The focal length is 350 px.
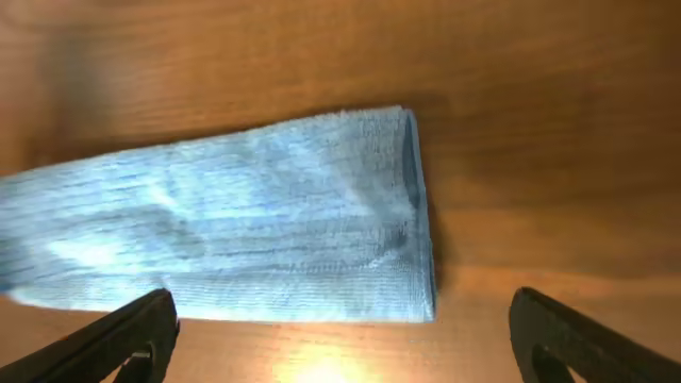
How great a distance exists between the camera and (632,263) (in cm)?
15.3

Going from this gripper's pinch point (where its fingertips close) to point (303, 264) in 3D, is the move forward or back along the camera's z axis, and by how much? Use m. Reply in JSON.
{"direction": "forward", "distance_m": 0.095}

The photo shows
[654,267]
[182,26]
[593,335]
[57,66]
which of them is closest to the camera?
[593,335]

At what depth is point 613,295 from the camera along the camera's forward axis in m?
0.154

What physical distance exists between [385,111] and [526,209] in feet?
0.281

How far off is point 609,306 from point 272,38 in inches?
9.24

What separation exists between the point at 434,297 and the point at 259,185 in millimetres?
111

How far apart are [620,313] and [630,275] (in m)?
0.018

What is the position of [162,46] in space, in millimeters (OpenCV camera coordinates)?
(-130, -107, 255)

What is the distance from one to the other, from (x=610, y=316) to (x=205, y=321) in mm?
218

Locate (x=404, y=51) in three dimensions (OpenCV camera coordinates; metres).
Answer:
(0.039, -0.079, 0.197)

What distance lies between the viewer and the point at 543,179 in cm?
16.8

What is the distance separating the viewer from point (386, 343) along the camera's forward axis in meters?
0.183

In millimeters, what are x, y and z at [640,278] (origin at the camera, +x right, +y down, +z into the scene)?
(134, 39, 152)

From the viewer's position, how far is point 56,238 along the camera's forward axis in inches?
9.27

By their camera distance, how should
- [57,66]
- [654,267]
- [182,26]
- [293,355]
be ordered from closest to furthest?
[654,267]
[293,355]
[182,26]
[57,66]

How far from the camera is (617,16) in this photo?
0.165 metres

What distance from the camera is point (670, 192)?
15.2 cm

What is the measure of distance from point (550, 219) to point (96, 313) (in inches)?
11.76

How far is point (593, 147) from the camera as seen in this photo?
0.533 feet

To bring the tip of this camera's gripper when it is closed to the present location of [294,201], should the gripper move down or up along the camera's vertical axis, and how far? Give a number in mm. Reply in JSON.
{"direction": "up", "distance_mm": 28}

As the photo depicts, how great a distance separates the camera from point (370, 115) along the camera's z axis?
18.4 centimetres

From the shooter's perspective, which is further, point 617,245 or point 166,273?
point 166,273

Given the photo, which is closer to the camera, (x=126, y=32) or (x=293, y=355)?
(x=293, y=355)

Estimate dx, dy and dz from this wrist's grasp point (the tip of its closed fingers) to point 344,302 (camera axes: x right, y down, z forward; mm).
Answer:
(4, 24, 86)

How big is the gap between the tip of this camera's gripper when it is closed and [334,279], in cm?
9.0
